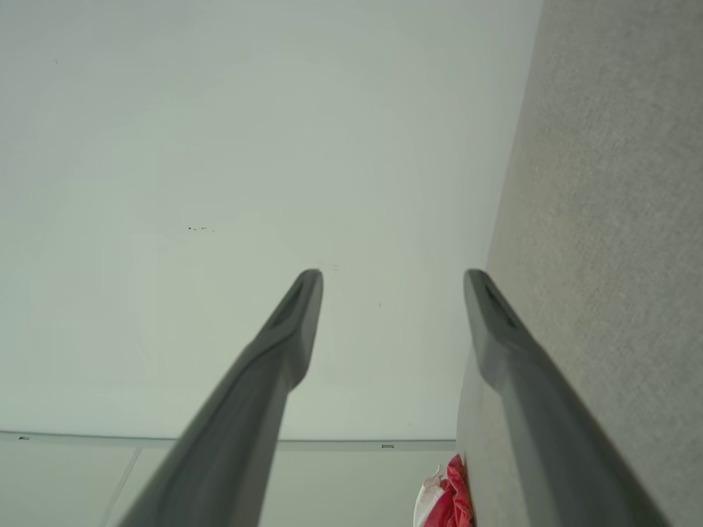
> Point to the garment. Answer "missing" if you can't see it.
x=447, y=501
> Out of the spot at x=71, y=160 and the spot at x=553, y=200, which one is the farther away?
spot at x=71, y=160
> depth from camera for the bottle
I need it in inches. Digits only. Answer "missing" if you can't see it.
missing
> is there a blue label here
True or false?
false
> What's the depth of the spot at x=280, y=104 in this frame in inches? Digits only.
22
